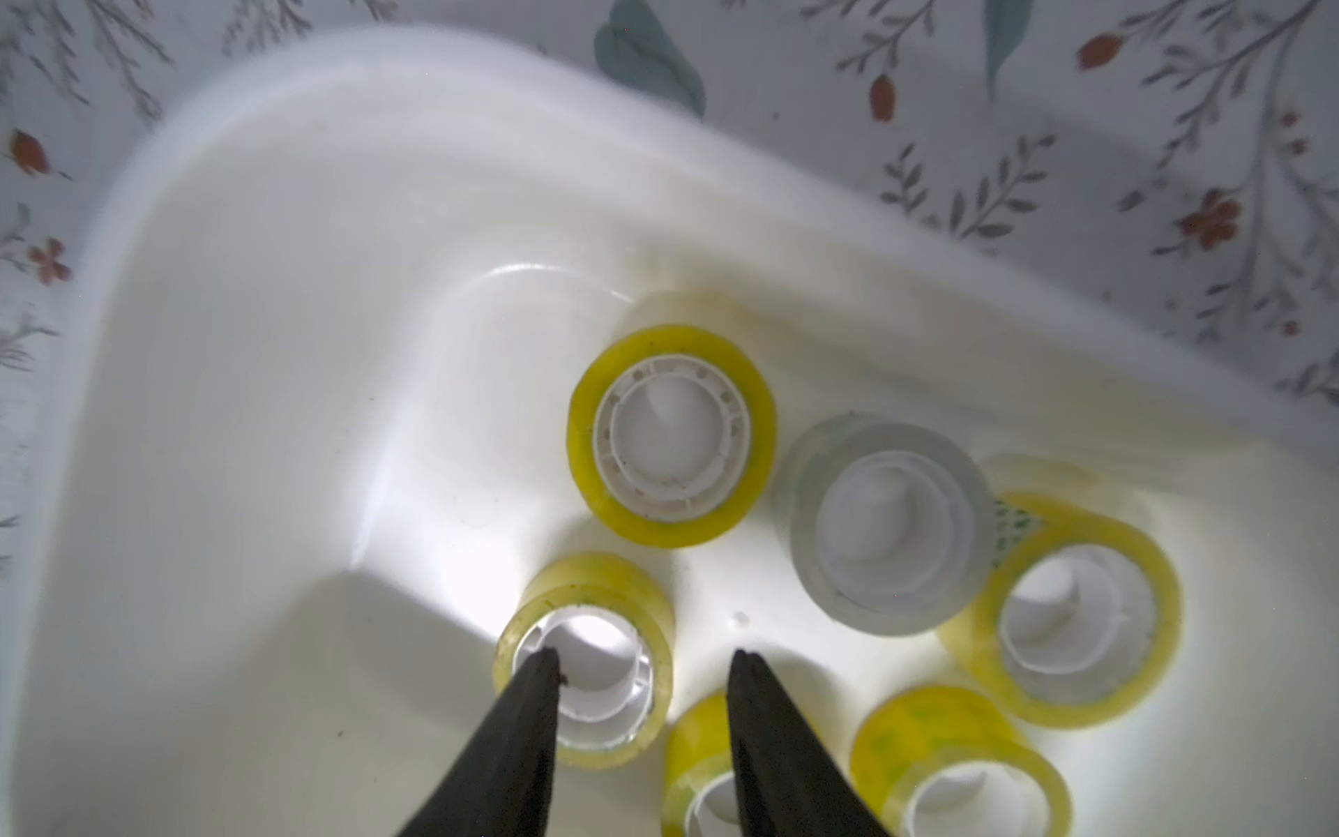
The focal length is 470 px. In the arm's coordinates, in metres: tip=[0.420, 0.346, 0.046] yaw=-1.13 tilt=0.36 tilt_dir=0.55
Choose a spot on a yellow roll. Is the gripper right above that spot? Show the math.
Yellow roll: pixel (586, 652)
Spot straight below the gripper: (657, 629)
Gap right in the image ≈ -0.021 m
Gap up in the image ≈ -0.016 m
Image right, in the arm's axes = (cos(yaw), sin(yaw)) = (cos(-1.13), sin(-1.13)) = (0.427, -0.904)
Image up, in the arm's axes = (-sin(yaw), cos(yaw)) = (0.904, 0.427)
Move = gap right × image right + gap up × image up = -0.021 × (0.427, -0.904) + (-0.016) × (0.904, 0.427) = (-0.023, 0.012) m
New position = tip + move = (0.420, 0.346) + (-0.023, 0.012) = (0.397, 0.358) m
Length of the move = √((-0.023)² + 0.012²) = 0.026 m
Lined up (within 0.02 m)? 0.026 ≥ 0.02, so no
